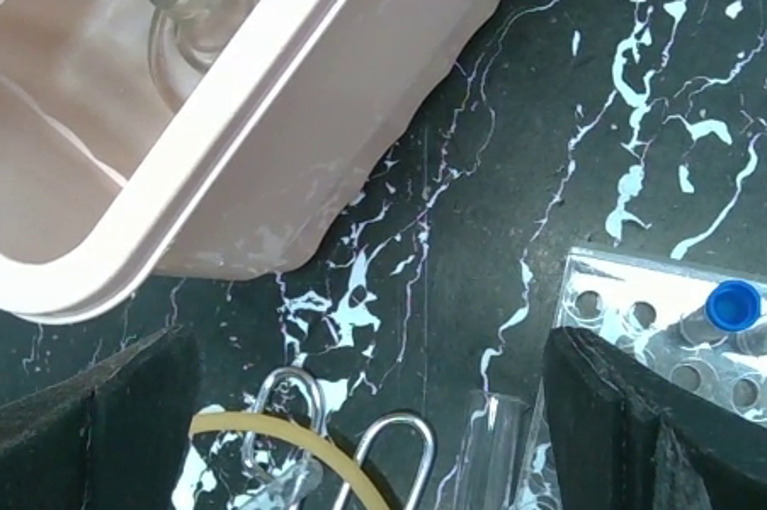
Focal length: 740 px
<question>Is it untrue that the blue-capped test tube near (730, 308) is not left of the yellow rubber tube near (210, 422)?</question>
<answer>no</answer>
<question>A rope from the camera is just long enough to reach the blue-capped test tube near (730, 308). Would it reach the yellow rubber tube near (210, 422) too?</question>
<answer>no</answer>
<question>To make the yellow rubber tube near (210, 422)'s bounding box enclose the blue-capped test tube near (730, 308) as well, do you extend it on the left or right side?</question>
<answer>right</answer>
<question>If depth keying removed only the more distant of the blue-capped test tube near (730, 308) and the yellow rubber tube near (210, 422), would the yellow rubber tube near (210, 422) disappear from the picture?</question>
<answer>yes</answer>
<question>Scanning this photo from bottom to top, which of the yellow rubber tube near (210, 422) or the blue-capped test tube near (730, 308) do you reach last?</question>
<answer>the blue-capped test tube</answer>
